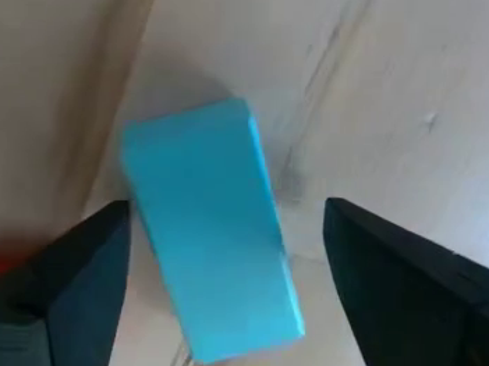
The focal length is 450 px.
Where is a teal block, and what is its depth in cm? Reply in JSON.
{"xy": [195, 169], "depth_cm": 9.4}
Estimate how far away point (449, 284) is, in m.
0.065
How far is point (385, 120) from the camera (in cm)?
10.7
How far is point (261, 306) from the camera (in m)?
0.107
